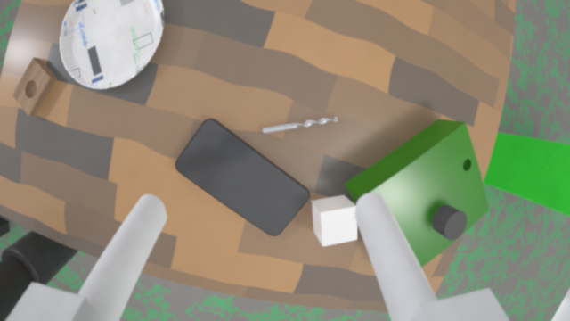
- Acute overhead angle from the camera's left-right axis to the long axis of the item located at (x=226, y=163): 38 deg
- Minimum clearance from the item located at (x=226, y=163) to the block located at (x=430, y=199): 5 cm
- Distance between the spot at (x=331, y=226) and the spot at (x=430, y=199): 13 cm
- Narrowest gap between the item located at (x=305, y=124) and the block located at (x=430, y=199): 7 cm
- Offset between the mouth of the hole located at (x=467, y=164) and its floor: 1 cm
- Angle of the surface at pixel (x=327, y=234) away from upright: 89 deg
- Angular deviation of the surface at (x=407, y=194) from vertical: 90 deg
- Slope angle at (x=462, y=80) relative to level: 0 deg
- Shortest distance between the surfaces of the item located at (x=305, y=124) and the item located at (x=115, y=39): 15 cm
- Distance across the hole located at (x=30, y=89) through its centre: 2 cm
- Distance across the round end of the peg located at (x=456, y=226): 4 cm
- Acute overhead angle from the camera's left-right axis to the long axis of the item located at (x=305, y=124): 9 deg
